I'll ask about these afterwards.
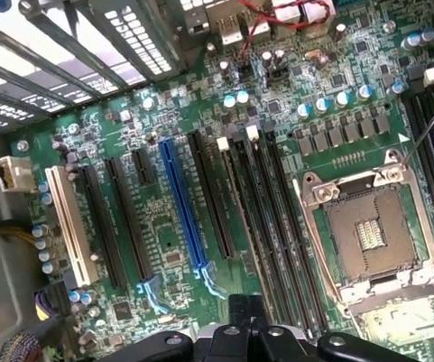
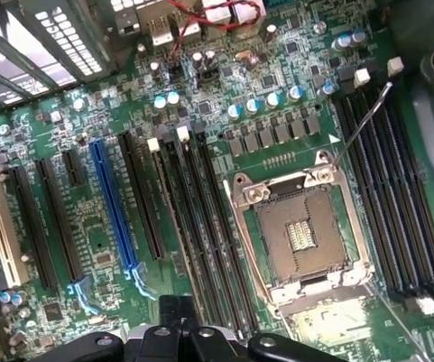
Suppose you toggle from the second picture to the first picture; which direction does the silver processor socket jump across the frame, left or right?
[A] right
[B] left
A
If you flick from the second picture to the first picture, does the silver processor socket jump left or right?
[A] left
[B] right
B
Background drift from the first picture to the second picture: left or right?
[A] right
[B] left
B
